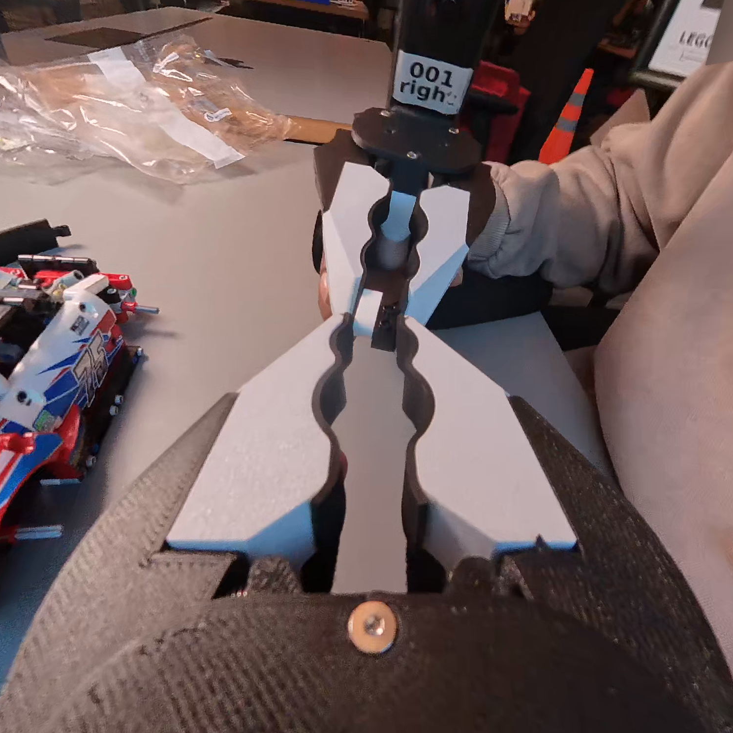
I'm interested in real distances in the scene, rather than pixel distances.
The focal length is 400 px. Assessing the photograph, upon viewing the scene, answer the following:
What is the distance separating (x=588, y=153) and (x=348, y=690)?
0.415 metres

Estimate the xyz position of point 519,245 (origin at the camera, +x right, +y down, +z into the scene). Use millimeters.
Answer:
(124, -98, 314)

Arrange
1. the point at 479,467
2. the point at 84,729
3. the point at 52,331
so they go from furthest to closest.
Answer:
the point at 52,331 → the point at 479,467 → the point at 84,729

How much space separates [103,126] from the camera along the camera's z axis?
0.405m

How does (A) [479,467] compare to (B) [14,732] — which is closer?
(B) [14,732]

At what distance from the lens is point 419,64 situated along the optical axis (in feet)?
0.660

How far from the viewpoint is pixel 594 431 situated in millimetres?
265

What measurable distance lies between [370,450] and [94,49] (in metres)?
0.953

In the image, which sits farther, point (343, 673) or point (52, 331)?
point (52, 331)

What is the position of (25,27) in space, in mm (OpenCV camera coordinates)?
(-647, -646, 753)

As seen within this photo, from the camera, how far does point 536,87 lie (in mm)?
1012

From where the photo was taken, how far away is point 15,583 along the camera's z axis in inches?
6.61

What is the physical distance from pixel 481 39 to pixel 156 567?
23.9cm

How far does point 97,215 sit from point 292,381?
39.5 centimetres

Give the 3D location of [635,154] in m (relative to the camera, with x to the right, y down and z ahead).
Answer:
(0.211, -0.166, 0.300)

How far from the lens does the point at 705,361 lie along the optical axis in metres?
0.201

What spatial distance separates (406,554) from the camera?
19.4 cm

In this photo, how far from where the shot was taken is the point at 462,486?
0.073 meters

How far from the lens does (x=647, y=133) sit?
0.295 meters

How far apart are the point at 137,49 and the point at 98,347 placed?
0.501 metres

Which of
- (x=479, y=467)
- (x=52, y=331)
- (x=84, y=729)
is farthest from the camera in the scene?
(x=52, y=331)

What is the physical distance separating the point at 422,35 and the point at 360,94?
2.310 feet
